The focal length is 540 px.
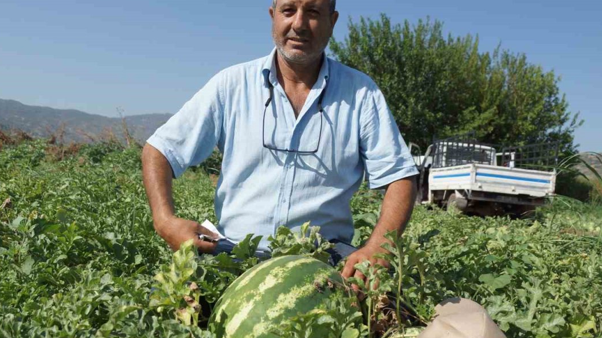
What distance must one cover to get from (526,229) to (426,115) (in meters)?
24.8

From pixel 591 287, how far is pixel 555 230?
5.78ft

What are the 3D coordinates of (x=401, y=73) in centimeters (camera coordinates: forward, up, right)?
(2859, 506, 533)

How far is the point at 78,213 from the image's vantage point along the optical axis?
425cm

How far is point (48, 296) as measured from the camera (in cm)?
231

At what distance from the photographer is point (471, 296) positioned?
237cm

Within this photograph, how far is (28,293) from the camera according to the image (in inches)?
85.4

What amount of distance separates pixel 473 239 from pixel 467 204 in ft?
33.9

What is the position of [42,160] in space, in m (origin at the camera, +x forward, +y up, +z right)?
(12.89, 0.20, -6.24)

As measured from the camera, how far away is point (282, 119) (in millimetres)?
3011

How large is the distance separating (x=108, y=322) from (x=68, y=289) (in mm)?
1020

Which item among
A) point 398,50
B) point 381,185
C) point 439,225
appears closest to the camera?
point 381,185

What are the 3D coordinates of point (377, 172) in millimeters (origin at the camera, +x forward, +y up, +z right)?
(2957, -21, 421)

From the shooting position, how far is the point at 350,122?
304 centimetres

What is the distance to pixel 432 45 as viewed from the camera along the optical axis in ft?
98.4

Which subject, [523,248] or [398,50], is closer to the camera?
[523,248]

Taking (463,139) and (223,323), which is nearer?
(223,323)

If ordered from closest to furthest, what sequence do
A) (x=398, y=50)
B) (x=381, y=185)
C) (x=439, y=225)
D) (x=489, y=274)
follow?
(x=489, y=274) → (x=381, y=185) → (x=439, y=225) → (x=398, y=50)

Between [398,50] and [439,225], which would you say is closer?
[439,225]

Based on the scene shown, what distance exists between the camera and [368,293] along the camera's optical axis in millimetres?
1761

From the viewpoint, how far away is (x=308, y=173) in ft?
9.64

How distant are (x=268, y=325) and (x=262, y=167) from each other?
1.38 m

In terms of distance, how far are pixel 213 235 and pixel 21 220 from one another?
1119 mm
